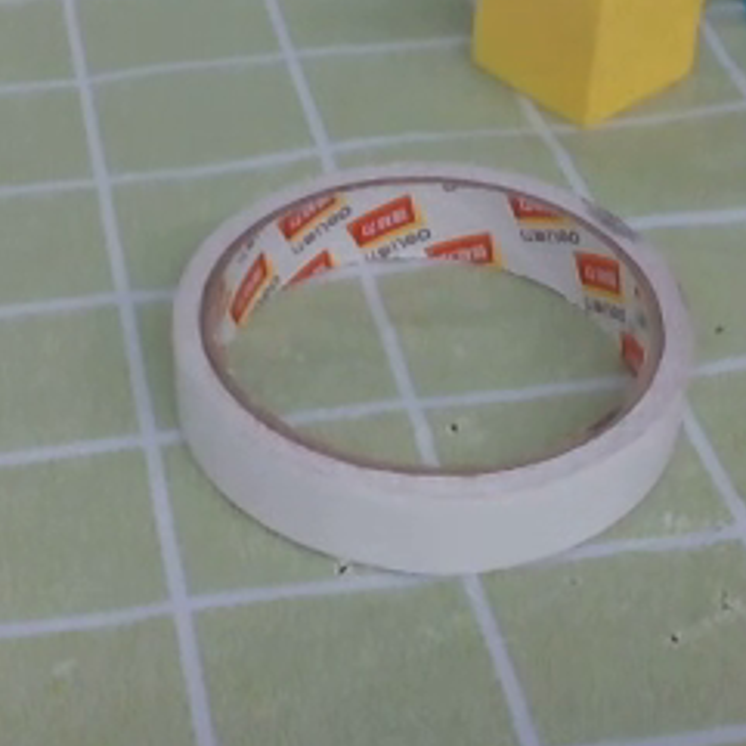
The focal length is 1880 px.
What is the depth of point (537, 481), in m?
0.308
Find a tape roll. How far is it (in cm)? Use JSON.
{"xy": [397, 518], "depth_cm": 30.8}
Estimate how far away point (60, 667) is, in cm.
30.1
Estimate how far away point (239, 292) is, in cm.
36.0
